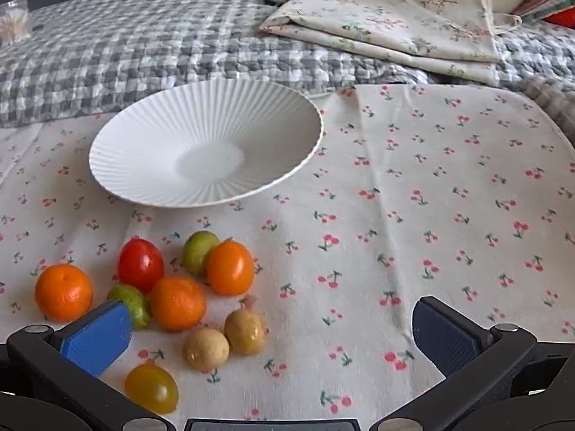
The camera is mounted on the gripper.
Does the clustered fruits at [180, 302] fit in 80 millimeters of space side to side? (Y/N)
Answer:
Y.
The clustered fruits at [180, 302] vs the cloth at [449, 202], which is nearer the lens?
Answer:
clustered fruits
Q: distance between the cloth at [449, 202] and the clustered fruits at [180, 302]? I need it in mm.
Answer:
227
